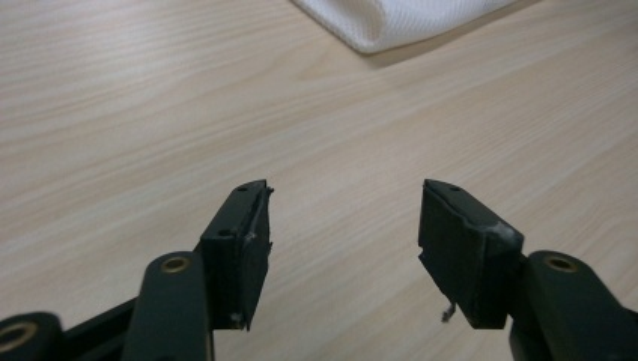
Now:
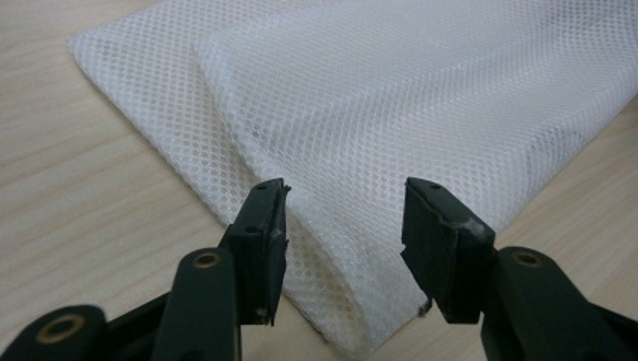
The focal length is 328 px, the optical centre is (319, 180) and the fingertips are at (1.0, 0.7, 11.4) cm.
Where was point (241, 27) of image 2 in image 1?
out of view
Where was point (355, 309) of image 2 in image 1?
[382, 26]
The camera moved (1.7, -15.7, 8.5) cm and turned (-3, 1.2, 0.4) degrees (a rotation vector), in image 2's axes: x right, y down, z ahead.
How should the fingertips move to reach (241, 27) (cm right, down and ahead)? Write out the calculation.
In image 1: out of view, so can't triangulate
Estimated depth ≈ 18.4 cm
Right of the camera = (x - centre x) * depth / focal length = (241 - 319) * 18.4 / 328 = -4.4 cm
Down from the camera = (y - centre y) * depth / focal length = (27 - 180) * 18.4 / 328 = -8.6 cm
Offset = (right, down, depth) - fingertips = (-4.4, -8.6, 18.4) - (1.0, 0.7, 11.4) = (-5.4, -9.3, 7.0) cm
Between the fingers? no
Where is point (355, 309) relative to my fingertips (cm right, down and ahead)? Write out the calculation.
In image 1: (382, 26)
Lens distortion: small
With the camera's turn undone = (382, 26) rotated by (3, -1.2, -0.4) degrees = (375, 5)
Shift in y = 5 - 309 = -304 px
Pixels from centre = 5 - 180 = -175 px
Depth = (focal length * move down - pixels from centre * move ahead) / shift = (328 * (-15.7) - (-175) * 8.5) / (-304) = (-5149.6 - (-1487.5)) / (-304) = -3662.1 / (-304) = 12.0 cm
Right of the camera = (x - centre x) * depth / focal length = (355 - 319) * 12.0 / 328 = 1.3 cm
Down from the camera = (y - centre y) * depth / focal length = (309 - 180) * 12.0 / 328 = 4.7 cm
Offset = (right, down, depth) - fingertips = (1.3, 4.7, 12.0) - (1.0, 0.7, 11.4) = (0.3, 4.0, 0.6) cm
Between the fingers? no
